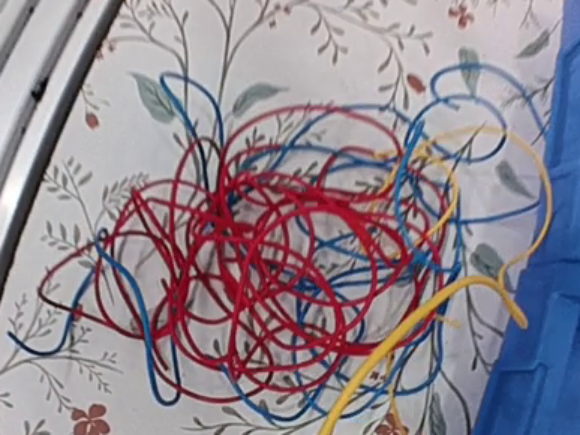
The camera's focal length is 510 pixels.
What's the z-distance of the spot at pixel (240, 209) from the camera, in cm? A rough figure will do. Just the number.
22
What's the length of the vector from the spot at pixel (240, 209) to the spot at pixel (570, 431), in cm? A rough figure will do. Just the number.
19
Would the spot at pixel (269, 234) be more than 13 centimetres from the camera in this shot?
yes
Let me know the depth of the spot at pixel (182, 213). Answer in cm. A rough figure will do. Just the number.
22
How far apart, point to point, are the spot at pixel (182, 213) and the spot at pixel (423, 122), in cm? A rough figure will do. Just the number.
12
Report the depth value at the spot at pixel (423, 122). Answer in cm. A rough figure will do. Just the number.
24
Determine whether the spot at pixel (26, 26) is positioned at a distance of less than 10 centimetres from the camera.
no
